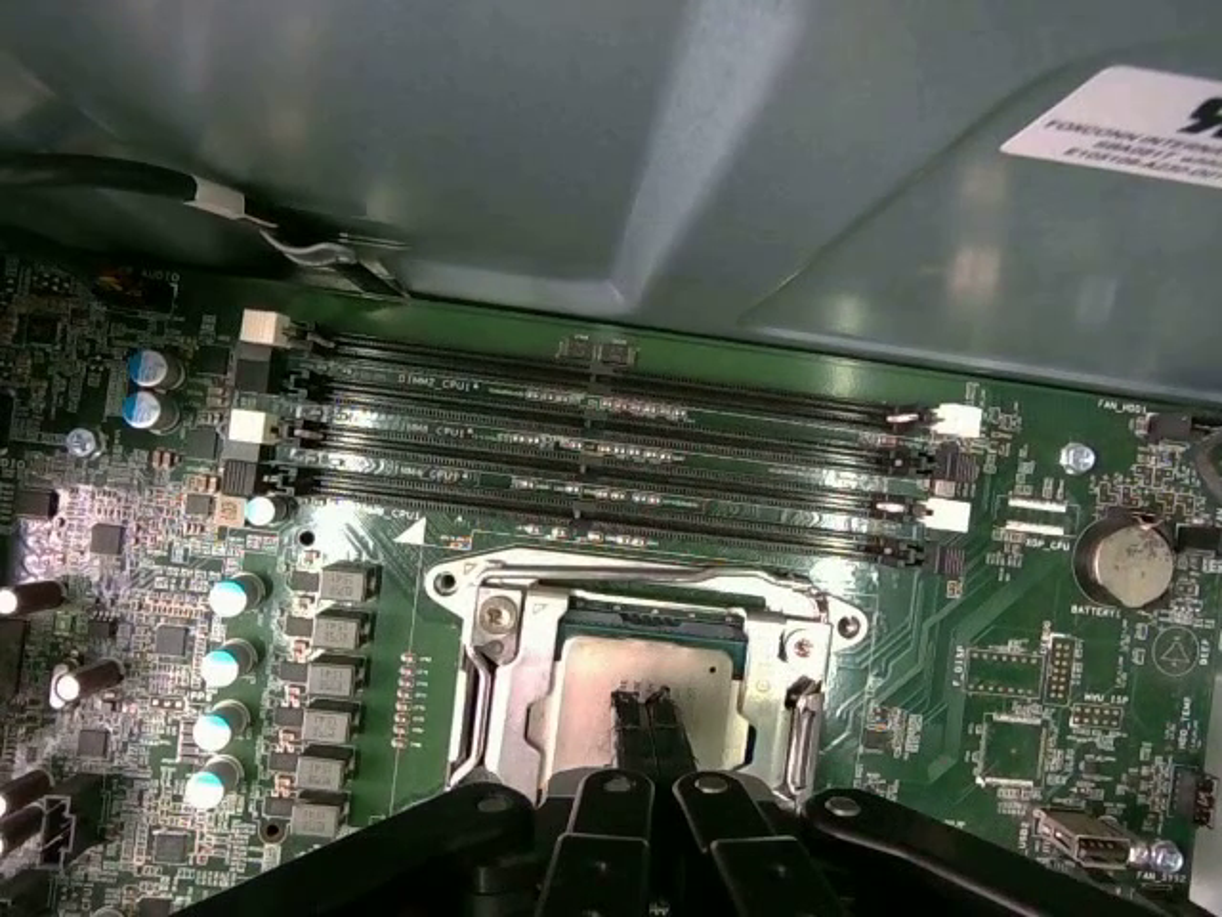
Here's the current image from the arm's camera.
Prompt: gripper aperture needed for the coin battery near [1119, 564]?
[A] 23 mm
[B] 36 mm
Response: A

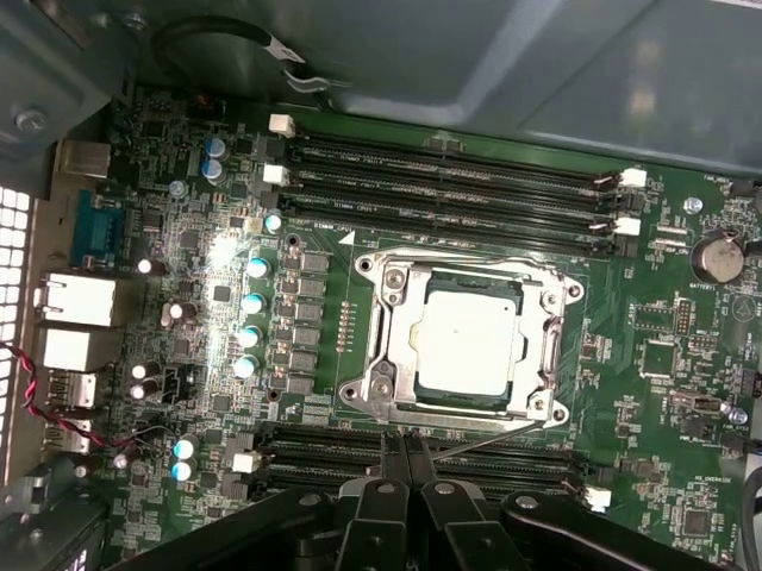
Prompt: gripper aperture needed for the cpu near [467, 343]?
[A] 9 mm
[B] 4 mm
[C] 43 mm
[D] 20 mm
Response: C

